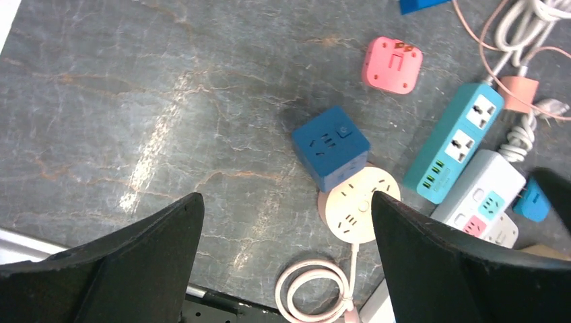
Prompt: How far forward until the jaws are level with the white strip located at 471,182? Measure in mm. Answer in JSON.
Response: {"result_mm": 142}

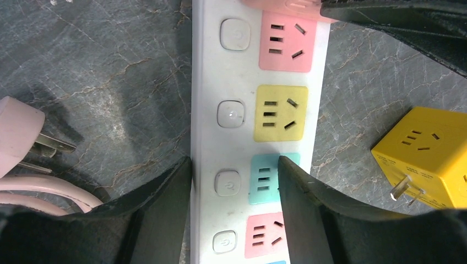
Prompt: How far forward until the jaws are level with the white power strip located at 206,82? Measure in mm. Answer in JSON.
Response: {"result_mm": 19}

